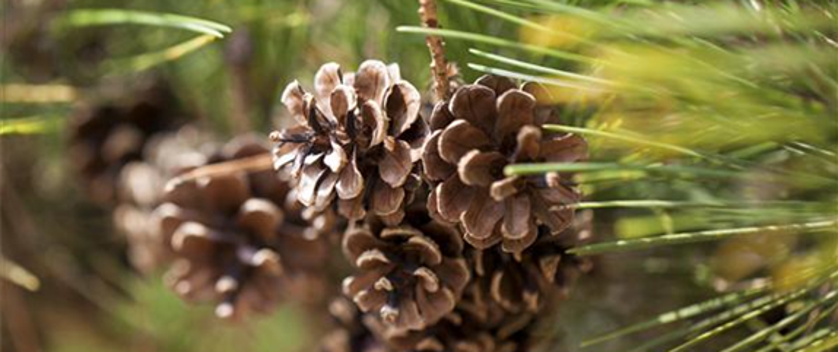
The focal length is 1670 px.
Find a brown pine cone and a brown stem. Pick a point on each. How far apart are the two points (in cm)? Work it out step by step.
Brown pine cone: at (237, 238), depth ≈ 64.0 cm
Brown stem: at (225, 168), depth ≈ 63.6 cm
Gap across the image ≈ 2.7 cm
Depth gap = 64.0 − 63.6 = 0.4 cm
Straight-line distance = √(gap across the image² + depth gap²) = √(2.7² + 0.4²) = 2.7 cm
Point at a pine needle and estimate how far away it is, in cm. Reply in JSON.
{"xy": [494, 43], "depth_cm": 48.8}
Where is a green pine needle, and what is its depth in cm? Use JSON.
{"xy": [140, 21], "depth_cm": 58.8}
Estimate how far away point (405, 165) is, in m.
0.51
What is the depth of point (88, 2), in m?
0.74
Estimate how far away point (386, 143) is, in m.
0.51
